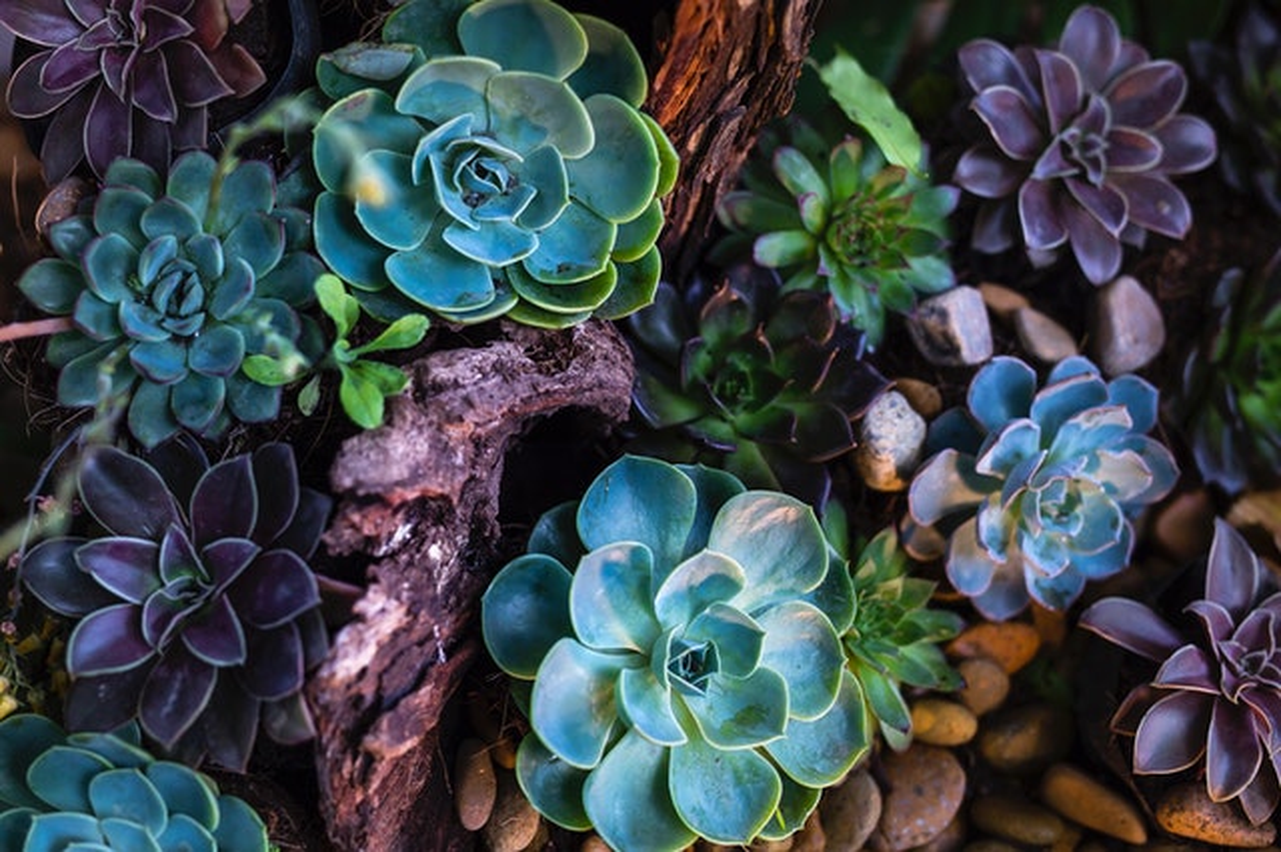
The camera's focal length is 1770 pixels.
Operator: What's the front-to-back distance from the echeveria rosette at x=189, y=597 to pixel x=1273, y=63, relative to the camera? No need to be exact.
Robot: From the viewpoint, pixel x=1273, y=63 is farther than the echeveria rosette at x=189, y=597 by approximately 7 inches.
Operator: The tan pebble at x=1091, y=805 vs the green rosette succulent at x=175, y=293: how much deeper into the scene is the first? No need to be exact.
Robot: The distance from the camera to the tan pebble at x=1091, y=805 exceeds that to the green rosette succulent at x=175, y=293 by 3 inches.
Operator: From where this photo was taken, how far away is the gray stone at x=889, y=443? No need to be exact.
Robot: In this image, the depth of the gray stone at x=889, y=443 is roughly 23 inches.
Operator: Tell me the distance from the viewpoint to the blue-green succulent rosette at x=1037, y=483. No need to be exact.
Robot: The blue-green succulent rosette at x=1037, y=483 lies at roughly 23 inches from the camera.
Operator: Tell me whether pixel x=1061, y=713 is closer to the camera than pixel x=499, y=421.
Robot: No
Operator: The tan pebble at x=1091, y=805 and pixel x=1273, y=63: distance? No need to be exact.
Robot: The tan pebble at x=1091, y=805 and pixel x=1273, y=63 are 12 inches apart.
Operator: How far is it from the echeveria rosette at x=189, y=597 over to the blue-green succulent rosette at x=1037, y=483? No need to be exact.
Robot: A straight line from the echeveria rosette at x=189, y=597 to the blue-green succulent rosette at x=1037, y=483 would be 11 inches long.
